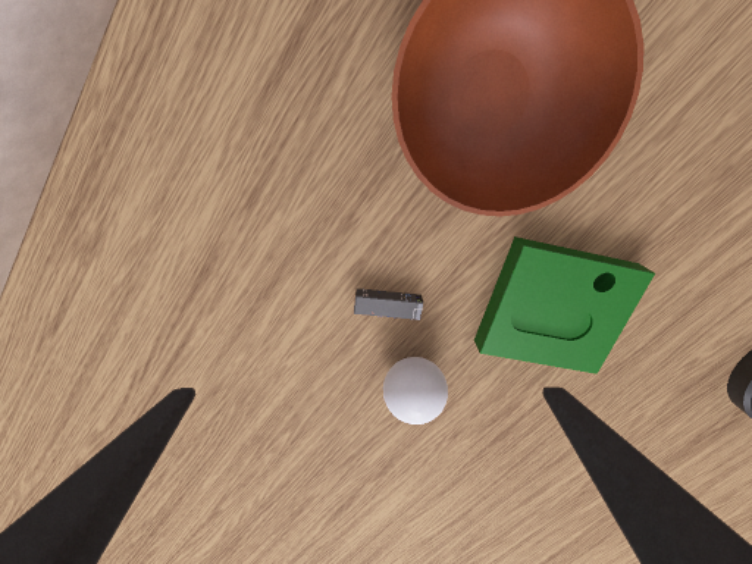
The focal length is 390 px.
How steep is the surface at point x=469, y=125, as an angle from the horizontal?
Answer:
1 degree
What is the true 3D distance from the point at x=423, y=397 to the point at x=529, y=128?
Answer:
197 millimeters
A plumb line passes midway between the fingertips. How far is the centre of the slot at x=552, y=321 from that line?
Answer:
155 millimeters
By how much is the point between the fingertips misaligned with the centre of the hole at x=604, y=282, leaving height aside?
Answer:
175 millimeters
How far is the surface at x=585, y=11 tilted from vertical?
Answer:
27 degrees
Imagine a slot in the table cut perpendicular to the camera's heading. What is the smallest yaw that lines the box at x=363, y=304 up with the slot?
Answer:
7 degrees
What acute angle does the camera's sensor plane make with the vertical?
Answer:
65 degrees
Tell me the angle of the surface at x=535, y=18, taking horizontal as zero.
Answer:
44 degrees
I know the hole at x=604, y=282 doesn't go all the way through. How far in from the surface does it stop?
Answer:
16 millimeters
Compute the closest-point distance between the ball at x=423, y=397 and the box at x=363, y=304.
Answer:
33 millimeters
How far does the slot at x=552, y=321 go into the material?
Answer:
3 millimeters
